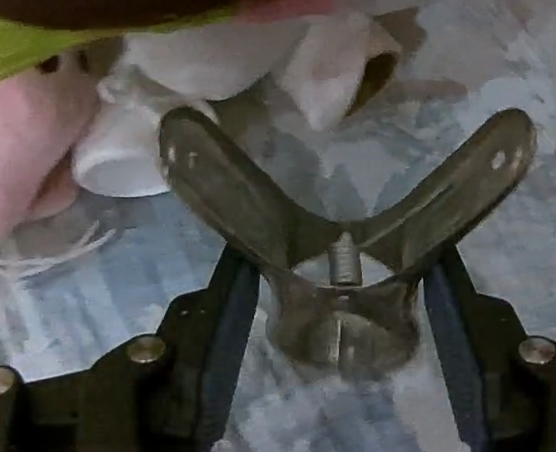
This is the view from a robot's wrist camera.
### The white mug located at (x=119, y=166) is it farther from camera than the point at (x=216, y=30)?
yes

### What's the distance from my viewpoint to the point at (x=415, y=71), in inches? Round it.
about 9 in

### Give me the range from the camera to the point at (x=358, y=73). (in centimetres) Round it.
about 22 cm

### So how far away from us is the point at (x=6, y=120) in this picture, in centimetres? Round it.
about 17 cm

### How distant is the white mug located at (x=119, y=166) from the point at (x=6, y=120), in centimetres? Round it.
about 6 cm

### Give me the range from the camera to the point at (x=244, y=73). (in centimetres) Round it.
about 20 cm

